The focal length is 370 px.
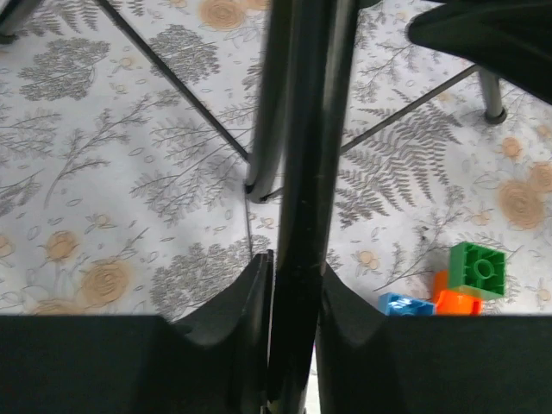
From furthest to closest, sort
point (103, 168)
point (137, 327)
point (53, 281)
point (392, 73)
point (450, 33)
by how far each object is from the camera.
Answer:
1. point (392, 73)
2. point (103, 168)
3. point (53, 281)
4. point (450, 33)
5. point (137, 327)

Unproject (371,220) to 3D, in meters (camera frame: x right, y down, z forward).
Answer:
(0.074, 0.010, 0.285)

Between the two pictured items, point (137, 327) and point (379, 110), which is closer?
point (137, 327)

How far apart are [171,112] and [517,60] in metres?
0.235

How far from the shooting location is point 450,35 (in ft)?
0.528

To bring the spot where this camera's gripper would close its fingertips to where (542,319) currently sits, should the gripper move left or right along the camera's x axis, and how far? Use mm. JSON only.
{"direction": "right", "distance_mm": 18}

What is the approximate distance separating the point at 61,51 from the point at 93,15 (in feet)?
0.143

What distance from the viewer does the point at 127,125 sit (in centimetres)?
28.9

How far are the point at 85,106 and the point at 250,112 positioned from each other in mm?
125

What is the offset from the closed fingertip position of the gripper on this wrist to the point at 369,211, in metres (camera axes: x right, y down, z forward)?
(0.067, -0.017, 0.139)

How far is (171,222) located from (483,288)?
0.223 meters

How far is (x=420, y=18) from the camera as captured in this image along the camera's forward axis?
16.4 centimetres

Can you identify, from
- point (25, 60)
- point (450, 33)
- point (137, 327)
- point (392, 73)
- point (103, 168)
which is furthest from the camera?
point (392, 73)

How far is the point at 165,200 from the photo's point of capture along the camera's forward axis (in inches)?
10.71

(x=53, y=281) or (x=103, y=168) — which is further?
(x=103, y=168)

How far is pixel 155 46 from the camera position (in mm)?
318

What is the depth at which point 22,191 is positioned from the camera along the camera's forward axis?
0.263 m

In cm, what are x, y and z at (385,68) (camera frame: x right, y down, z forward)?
(10.2, -12.9, 34.0)

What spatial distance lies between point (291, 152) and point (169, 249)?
0.199 m

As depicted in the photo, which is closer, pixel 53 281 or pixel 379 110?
pixel 53 281

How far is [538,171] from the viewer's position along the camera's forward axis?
322 mm

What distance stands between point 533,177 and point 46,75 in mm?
416

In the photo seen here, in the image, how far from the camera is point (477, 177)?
311 millimetres

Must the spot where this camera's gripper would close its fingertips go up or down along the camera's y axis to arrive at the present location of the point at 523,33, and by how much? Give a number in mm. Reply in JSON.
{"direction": "up", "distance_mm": 90}

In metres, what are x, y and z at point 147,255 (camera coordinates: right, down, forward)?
(-0.088, 0.033, 0.257)

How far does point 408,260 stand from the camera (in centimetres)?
27.8

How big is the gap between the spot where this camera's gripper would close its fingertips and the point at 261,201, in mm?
128
